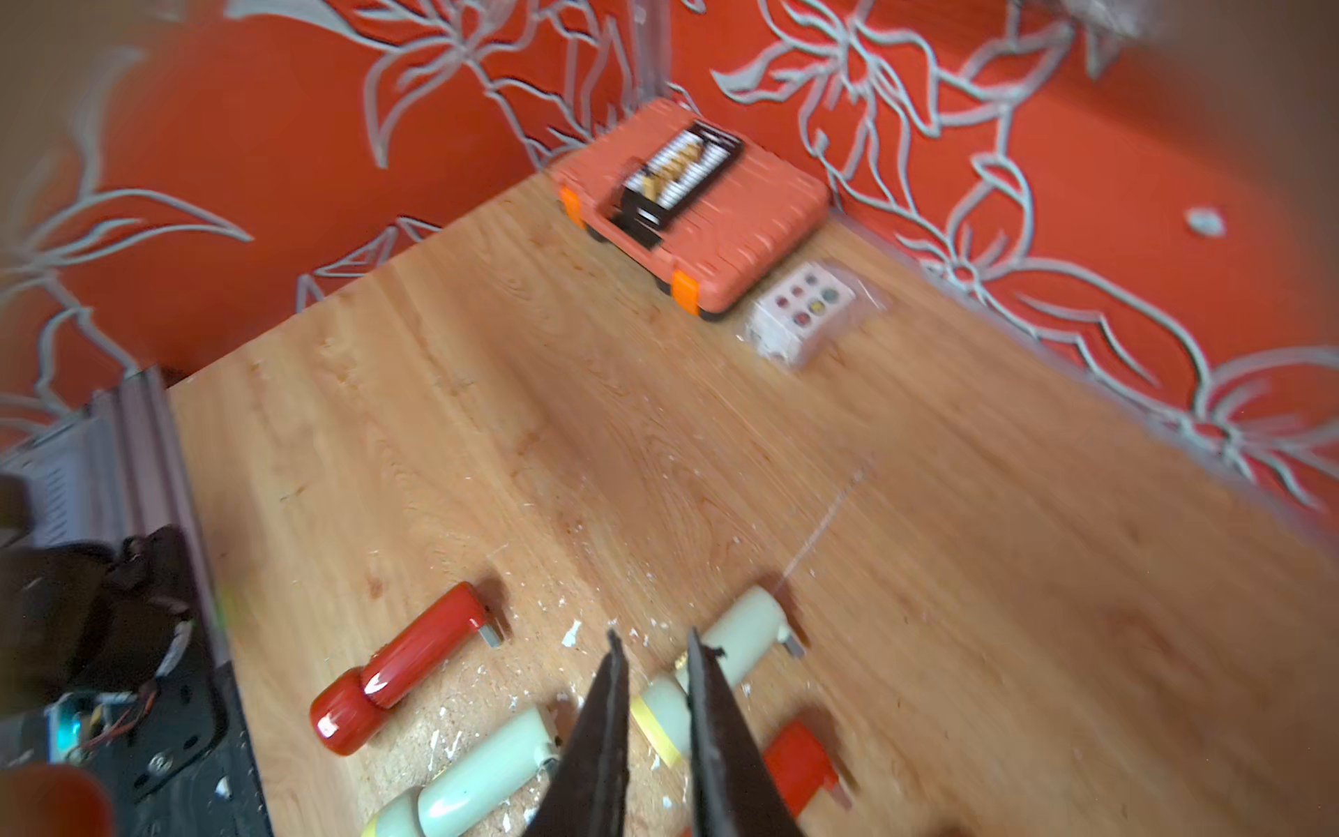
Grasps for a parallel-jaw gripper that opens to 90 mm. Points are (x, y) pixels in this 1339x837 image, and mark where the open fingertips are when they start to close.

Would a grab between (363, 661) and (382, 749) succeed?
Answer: Yes

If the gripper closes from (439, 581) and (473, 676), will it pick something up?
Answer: Yes

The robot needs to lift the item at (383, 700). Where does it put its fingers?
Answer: [[396, 628], [430, 706]]

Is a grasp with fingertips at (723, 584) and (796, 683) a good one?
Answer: Yes

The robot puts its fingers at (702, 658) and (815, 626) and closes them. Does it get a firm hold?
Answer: Yes

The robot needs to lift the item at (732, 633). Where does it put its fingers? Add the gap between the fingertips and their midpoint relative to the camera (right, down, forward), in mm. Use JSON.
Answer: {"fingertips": [[723, 596], [775, 668]], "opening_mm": 58, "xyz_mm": [70, 157, 353]}

